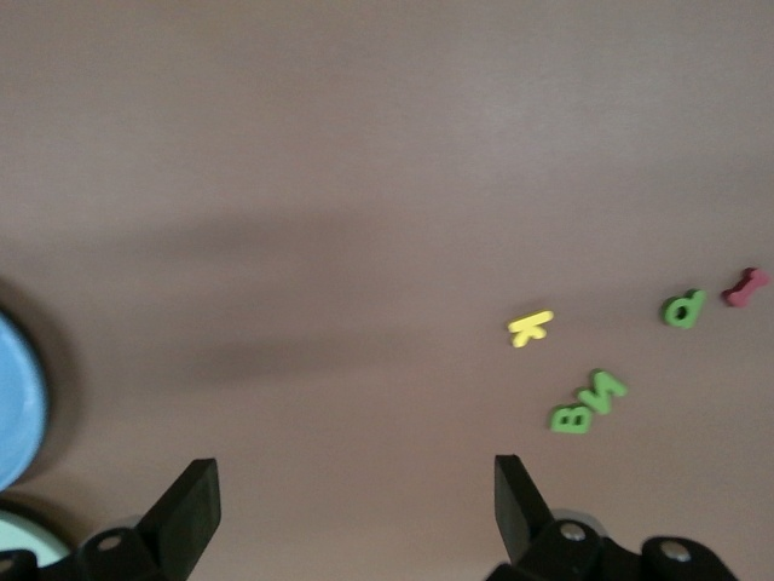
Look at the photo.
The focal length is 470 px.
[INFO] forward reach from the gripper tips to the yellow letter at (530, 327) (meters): 0.207
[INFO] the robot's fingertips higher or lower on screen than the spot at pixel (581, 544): higher
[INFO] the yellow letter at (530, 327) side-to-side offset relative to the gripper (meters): right 0.124
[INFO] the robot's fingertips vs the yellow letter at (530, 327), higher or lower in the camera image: lower
